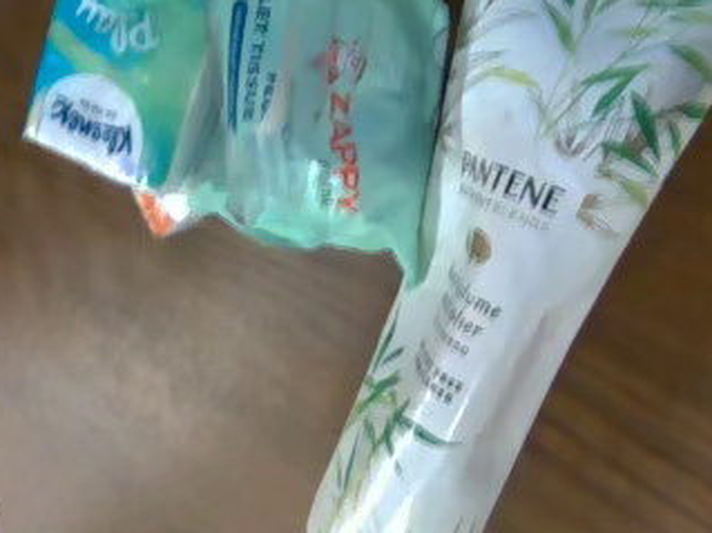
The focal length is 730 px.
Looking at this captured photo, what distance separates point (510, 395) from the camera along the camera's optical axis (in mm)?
176

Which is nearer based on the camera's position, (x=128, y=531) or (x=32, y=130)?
(x=32, y=130)

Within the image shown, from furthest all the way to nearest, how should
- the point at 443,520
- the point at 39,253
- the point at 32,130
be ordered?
the point at 39,253 → the point at 32,130 → the point at 443,520

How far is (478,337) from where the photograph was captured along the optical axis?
0.556 feet

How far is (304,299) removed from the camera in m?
0.249

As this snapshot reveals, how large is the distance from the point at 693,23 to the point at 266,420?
0.626 feet

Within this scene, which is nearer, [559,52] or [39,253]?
[559,52]

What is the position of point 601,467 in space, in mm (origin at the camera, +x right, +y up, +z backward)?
(68, -56, -201)

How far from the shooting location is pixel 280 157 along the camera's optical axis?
0.189m

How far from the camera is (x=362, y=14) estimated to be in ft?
0.588

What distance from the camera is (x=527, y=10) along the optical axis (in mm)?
167

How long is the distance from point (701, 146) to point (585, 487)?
0.098 m

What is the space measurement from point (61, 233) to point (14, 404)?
106 millimetres

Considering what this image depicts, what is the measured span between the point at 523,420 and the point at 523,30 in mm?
95

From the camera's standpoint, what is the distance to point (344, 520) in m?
0.195

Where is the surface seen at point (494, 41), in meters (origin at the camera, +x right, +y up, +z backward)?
(0.033, 0.053, -0.171)

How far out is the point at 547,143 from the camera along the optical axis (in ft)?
0.529
